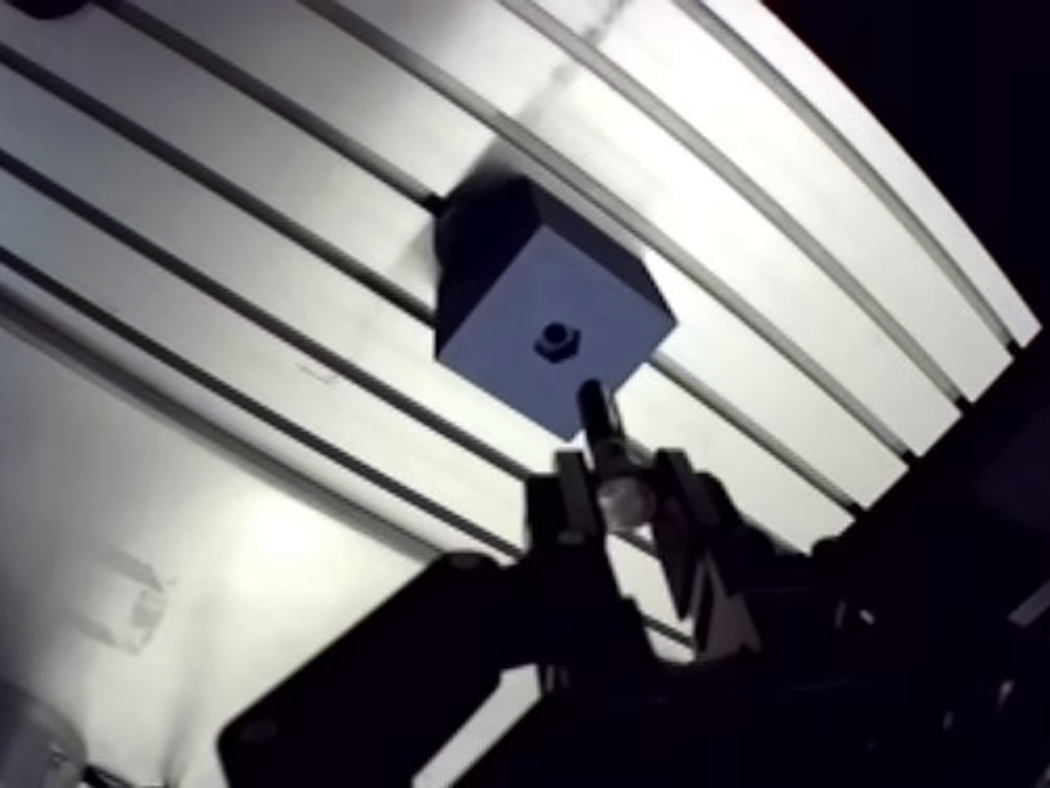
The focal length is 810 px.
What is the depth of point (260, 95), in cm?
34.8
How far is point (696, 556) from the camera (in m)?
0.14
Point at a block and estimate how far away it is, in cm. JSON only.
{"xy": [554, 311], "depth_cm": 32.6}
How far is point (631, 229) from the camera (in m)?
0.39
